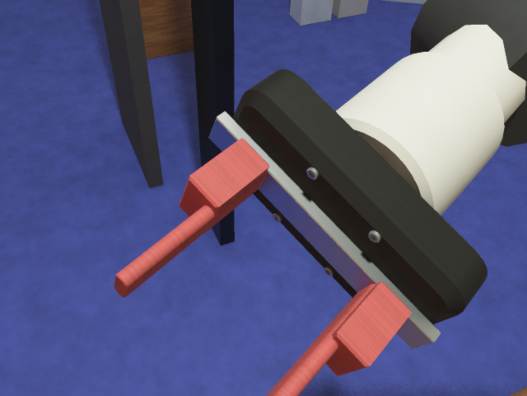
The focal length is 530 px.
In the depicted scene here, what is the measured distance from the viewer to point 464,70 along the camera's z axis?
240mm

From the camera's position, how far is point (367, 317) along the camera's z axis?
0.20m

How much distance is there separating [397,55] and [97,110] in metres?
1.17

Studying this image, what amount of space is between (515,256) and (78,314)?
1108mm

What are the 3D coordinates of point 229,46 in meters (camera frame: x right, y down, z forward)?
(-0.063, -0.281, 0.975)

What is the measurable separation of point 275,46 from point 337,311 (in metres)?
1.24

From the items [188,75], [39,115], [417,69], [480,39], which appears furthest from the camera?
[188,75]

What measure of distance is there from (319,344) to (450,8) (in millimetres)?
211

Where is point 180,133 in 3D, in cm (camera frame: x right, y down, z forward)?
(-26.7, -20.8, 169.2)

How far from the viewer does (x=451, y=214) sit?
1.48 metres

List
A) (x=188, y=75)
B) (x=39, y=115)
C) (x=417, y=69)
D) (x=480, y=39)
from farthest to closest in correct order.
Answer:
(x=188, y=75) → (x=39, y=115) → (x=480, y=39) → (x=417, y=69)

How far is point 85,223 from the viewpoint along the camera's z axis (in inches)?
55.31

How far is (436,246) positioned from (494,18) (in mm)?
147

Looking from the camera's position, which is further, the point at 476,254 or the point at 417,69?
the point at 417,69

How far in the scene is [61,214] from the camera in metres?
1.42

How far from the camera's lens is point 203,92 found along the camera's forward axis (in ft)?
3.66

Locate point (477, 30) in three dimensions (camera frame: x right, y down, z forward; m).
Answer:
(0.112, -0.087, 0.275)

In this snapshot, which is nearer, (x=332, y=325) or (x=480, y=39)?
(x=332, y=325)

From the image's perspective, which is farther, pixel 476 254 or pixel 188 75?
pixel 188 75

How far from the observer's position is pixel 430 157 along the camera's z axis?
8.38 inches

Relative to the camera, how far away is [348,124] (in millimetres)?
220

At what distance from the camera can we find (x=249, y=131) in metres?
0.22
